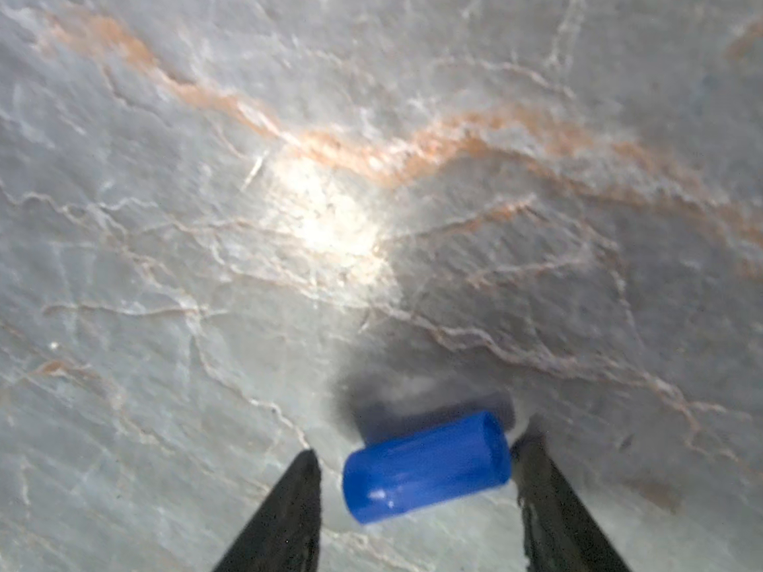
to point at the blue cap how must the gripper move in left right and up down Right: 0.1 inches / up: 0.2 inches.
